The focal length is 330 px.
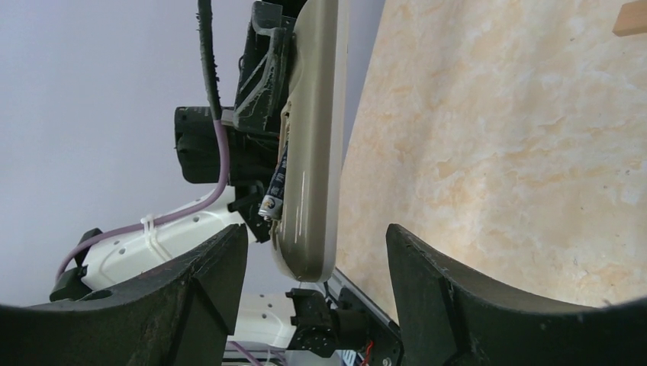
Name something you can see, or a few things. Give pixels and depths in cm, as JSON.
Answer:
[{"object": "tabletop", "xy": [495, 152], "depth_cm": 40.0}, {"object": "remote control", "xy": [319, 114], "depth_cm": 13.1}, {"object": "battery", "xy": [271, 194], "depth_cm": 14.7}]

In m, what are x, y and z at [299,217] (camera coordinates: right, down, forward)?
(-0.009, 0.012, 0.124)

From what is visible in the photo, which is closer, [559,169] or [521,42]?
[559,169]

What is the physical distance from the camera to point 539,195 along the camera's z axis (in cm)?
34.0

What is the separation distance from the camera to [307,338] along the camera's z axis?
47.3cm

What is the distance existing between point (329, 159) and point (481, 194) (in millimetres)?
339

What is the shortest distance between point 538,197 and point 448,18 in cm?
34.1

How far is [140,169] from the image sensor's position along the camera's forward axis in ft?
2.193

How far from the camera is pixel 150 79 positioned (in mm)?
649

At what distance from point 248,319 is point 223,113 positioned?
320 mm

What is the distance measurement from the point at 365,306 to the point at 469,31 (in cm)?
46.6

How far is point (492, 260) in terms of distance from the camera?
0.374 m

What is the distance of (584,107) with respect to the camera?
1.038ft

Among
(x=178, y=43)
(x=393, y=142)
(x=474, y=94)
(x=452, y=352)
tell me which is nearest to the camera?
(x=452, y=352)

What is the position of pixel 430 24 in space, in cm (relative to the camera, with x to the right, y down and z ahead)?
(18.6, -27.9, 56.9)

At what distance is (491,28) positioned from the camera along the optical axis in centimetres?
44.3

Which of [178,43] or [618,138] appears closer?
[618,138]

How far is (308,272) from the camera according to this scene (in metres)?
0.122
